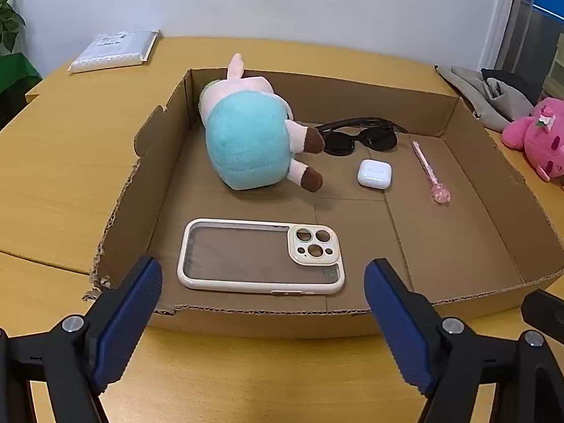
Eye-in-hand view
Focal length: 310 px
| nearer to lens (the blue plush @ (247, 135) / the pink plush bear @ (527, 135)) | blue plush |
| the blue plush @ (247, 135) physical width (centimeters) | 8.6 |
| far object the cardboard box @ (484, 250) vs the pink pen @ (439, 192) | pink pen |
